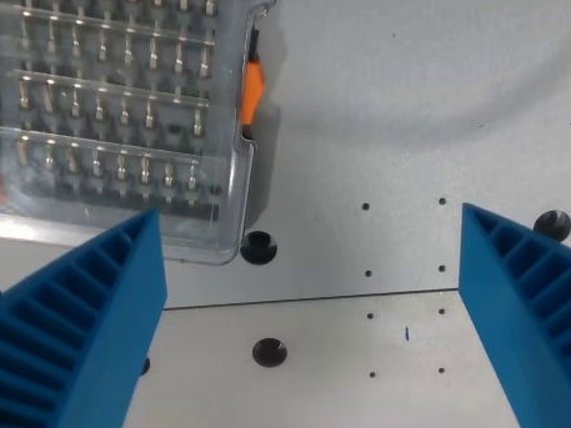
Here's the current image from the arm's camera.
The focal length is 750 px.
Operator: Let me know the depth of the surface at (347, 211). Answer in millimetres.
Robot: 355 mm or so.
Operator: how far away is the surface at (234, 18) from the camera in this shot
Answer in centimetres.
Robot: Estimated at 30.2 cm.
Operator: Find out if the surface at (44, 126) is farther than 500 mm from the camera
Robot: No
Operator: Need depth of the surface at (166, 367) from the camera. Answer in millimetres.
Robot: 394 mm.
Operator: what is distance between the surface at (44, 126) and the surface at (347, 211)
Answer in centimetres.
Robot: Around 13.9 cm, point to point.
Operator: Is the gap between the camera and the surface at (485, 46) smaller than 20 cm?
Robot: No
